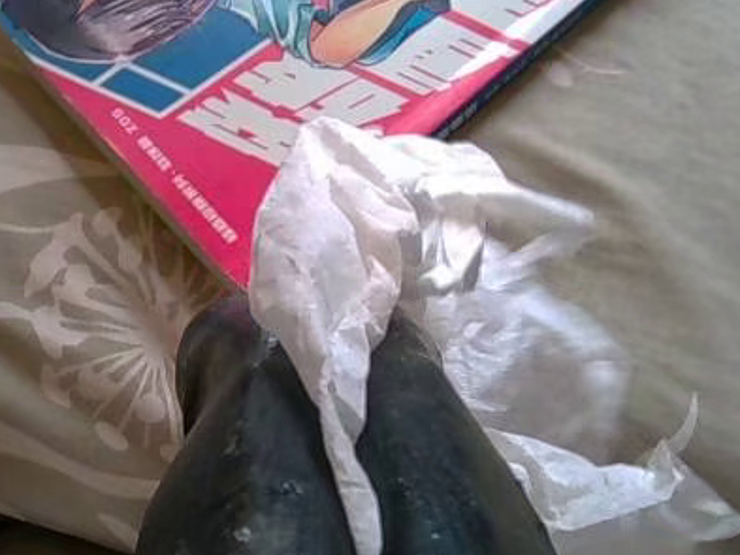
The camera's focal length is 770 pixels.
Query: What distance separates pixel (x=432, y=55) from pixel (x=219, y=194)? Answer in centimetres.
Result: About 7.6 centimeters apart.
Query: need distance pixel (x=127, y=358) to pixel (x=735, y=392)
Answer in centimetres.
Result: 17.5 centimeters or so.
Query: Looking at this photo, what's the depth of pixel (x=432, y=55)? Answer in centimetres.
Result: It's roughly 22.6 centimeters from the lens.
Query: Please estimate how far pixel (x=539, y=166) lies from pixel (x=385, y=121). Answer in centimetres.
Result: Straight line: 5.1 centimeters.
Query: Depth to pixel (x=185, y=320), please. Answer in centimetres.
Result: Maybe 20.0 centimeters.
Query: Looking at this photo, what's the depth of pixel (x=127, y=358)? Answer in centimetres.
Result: Roughly 19.7 centimeters from the viewpoint.
